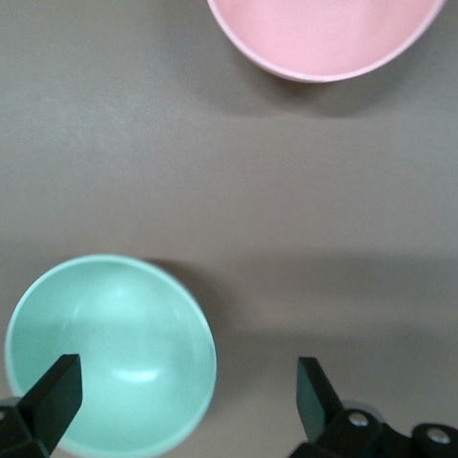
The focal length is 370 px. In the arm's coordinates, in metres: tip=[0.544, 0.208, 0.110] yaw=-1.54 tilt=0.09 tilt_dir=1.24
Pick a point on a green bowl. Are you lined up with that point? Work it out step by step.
Green bowl: at (110, 309)
Where the gripper would land: (213, 298)
Gap right in the picture ≈ -0.076 m
Gap up in the picture ≈ -0.008 m
Picture right, in the arm's axes = (cos(yaw), sin(yaw)) = (cos(-1.54), sin(-1.54)) = (0.031, -1.000)
Picture up, in the arm's axes = (-sin(yaw), cos(yaw)) = (1.000, 0.031)
Move = gap right * picture right + gap up * picture up = -0.076 * (0.031, -1.000) + (-0.008) * (1.000, 0.031) = (-0.010, 0.076) m
New position = tip + move = (0.544, 0.208) + (-0.010, 0.076) = (0.534, 0.284) m
Distance to move = sqrt((-0.010)^2 + 0.076^2) = 0.077 m
Lined up (within 0.02 m)? 0.077 >= 0.02, so no
